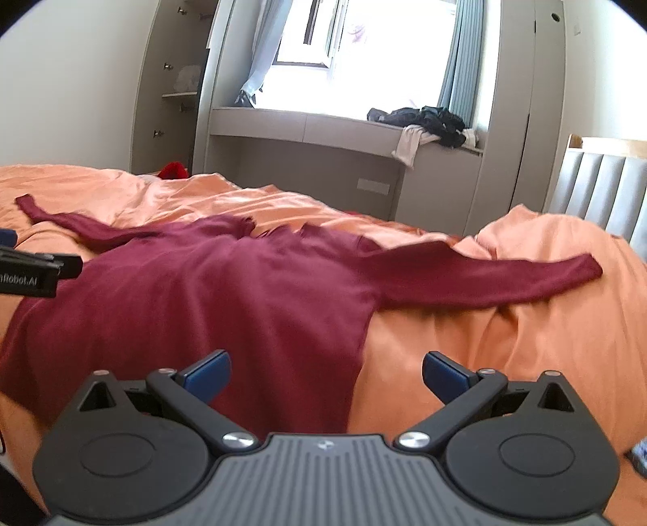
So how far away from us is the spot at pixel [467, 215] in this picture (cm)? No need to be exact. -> Somewhere near 171 cm.
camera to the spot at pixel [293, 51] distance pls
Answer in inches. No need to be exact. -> Estimated at 78 in.
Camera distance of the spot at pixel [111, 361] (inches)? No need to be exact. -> The depth is 8 in.
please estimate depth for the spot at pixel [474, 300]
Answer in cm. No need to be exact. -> The camera is 36 cm from the spot at pixel [474, 300].
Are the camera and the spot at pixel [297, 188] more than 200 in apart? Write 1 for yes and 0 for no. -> 0
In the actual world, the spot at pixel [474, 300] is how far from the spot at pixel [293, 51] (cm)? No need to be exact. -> approx 258 cm
